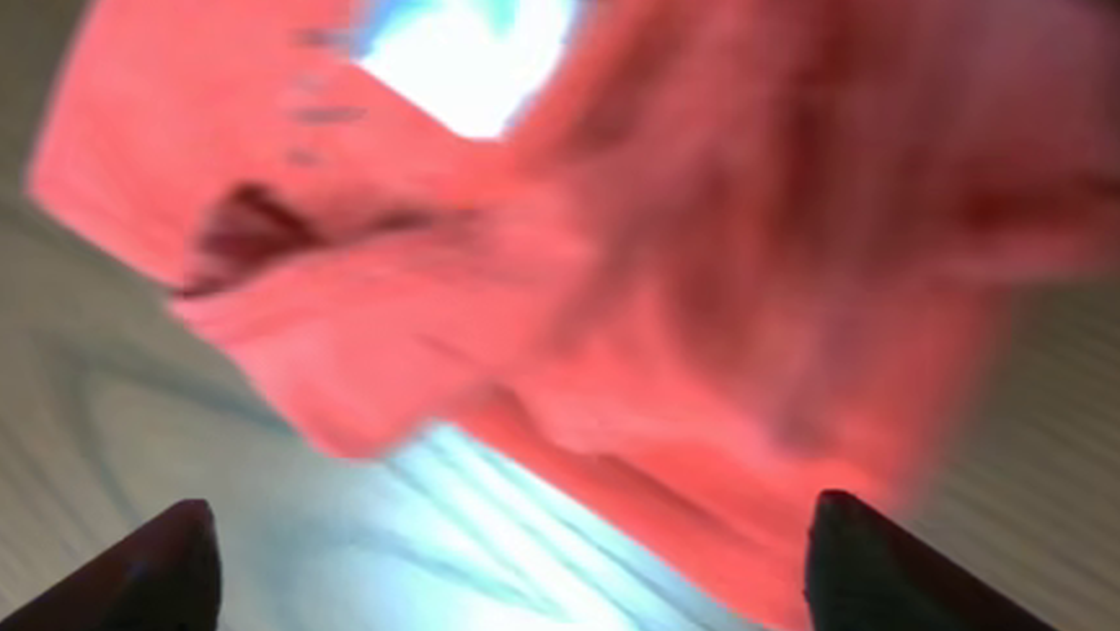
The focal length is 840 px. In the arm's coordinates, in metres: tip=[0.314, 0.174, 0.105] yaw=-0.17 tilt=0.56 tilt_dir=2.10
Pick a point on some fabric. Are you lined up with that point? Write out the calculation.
Fabric: at (678, 285)
Going straight down, the gripper lands at: (669, 417)
Error right in the image ≈ 0.002 m
Error up in the image ≈ 0.029 m
Image right, in the arm's axes = (cos(yaw), sin(yaw)) = (cos(-0.17), sin(-0.17)) = (0.986, -0.169)
Image up, in the arm's axes = (-sin(yaw), cos(yaw)) = (0.169, 0.986)
Move = error right × image right + error up × image up = 0.002 × (0.986, -0.169) + 0.029 × (0.169, 0.986) = (0.007, 0.028) m
Target = tip + move = (0.314, 0.174) + (0.007, 0.028) = (0.321, 0.202) m
Length of the move = √(0.007² + 0.028²) = 0.029 m
Lined up (within 0.02 m)? 0.029 ≥ 0.02, so no
